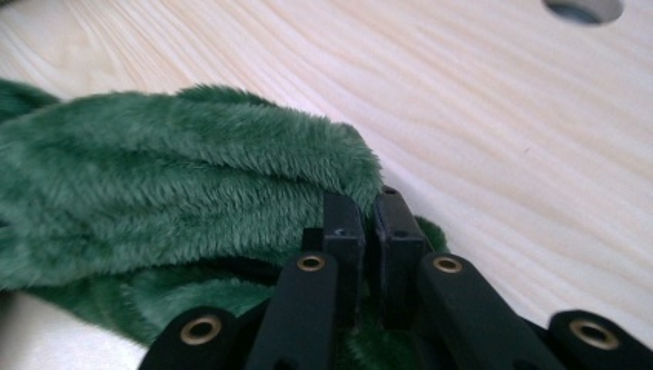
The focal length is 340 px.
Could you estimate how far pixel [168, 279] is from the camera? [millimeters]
113 millimetres

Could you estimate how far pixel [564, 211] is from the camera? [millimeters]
157 millimetres

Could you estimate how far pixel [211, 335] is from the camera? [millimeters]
55 millimetres

